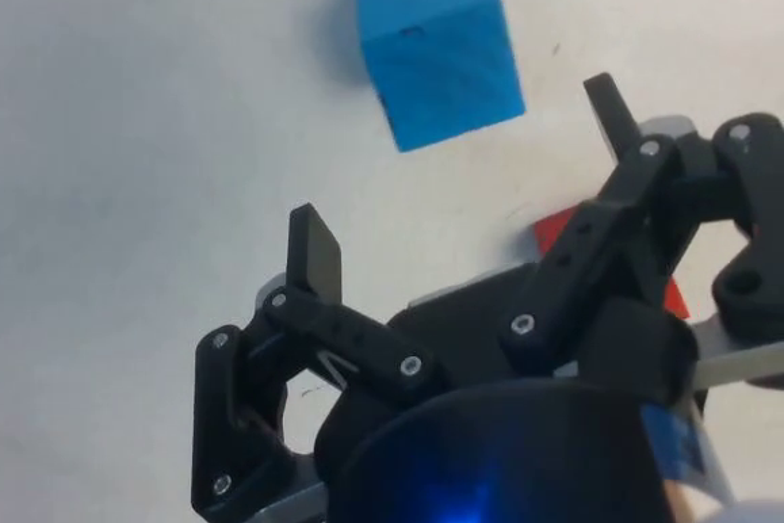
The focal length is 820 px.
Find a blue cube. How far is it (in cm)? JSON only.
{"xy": [429, 12], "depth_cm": 27.4}
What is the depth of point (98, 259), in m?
0.413
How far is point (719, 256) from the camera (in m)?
0.421
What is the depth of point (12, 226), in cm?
39.7
